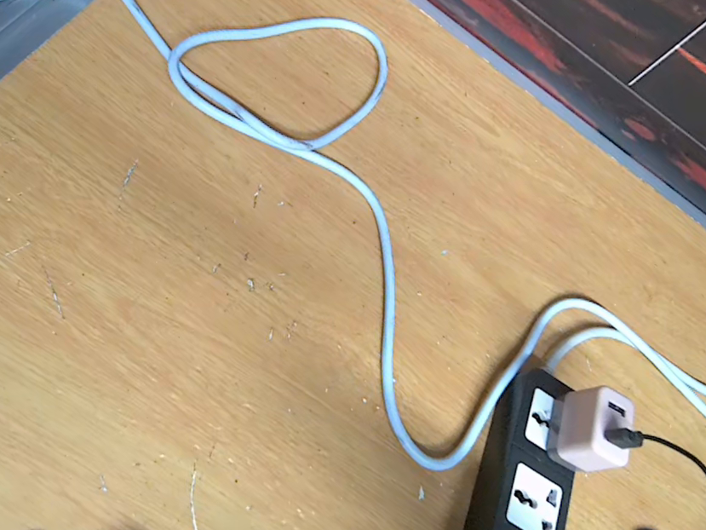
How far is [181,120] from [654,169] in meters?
0.445

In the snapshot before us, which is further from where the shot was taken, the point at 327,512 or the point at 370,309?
the point at 370,309

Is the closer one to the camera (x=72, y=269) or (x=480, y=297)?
(x=72, y=269)

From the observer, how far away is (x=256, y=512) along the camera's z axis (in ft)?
1.081

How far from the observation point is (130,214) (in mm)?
356

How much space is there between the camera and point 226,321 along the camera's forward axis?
35.8cm

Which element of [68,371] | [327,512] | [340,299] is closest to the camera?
[68,371]

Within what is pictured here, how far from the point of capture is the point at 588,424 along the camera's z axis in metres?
0.350

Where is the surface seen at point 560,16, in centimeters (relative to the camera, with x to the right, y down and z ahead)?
(17.5, -19.8, 48.6)

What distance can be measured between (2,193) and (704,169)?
0.575 metres

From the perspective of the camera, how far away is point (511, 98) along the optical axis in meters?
0.535

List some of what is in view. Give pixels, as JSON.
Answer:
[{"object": "white cord", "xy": [385, 265]}]

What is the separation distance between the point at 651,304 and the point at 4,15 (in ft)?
1.787

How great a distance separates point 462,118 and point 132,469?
1.194 feet

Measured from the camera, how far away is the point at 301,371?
366mm

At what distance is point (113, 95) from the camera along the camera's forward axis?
14.88 inches

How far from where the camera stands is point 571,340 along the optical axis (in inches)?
17.75

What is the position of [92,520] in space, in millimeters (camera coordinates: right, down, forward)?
(-135, 123, 297)
